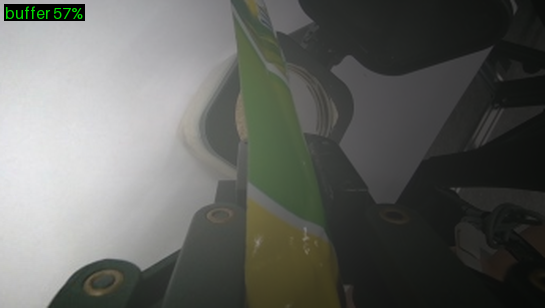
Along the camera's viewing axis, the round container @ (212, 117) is 169 millimetres out.
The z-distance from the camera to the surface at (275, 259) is 66 millimetres.
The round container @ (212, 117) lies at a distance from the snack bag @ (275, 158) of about 97 millimetres.
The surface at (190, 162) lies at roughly 245 millimetres from the camera.
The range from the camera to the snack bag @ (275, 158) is 78 millimetres.
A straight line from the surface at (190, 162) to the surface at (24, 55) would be 121 millimetres long.
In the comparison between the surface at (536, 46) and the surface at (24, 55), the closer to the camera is the surface at (24, 55).
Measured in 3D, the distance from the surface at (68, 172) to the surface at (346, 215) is 195 millimetres.
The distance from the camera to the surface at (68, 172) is 211 millimetres.
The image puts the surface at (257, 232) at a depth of 68 millimetres.
